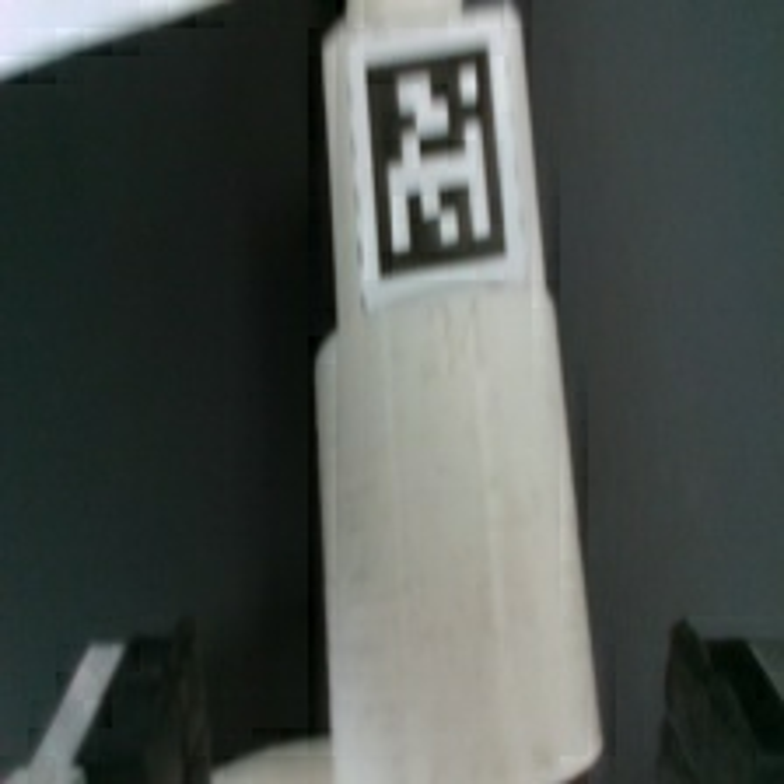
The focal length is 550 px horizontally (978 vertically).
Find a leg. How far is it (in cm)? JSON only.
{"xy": [439, 421], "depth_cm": 7.5}
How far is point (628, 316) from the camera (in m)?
0.12
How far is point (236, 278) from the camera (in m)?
0.12
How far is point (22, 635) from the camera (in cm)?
11.0
